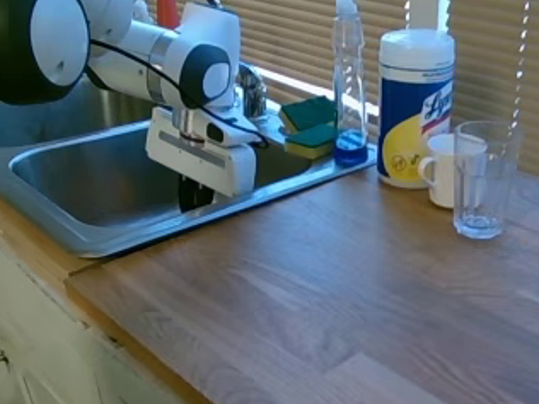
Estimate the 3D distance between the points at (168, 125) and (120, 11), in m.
0.39
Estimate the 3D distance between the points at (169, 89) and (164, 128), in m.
0.20
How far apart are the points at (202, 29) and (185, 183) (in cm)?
25.7
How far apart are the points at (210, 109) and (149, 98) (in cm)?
9.9
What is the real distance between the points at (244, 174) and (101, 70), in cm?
23.0
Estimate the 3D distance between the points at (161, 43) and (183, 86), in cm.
5.9
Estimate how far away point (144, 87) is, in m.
0.86
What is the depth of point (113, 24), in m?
0.64
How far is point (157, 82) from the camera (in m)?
0.84
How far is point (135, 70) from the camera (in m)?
0.85
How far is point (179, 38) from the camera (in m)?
0.84
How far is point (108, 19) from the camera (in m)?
0.62
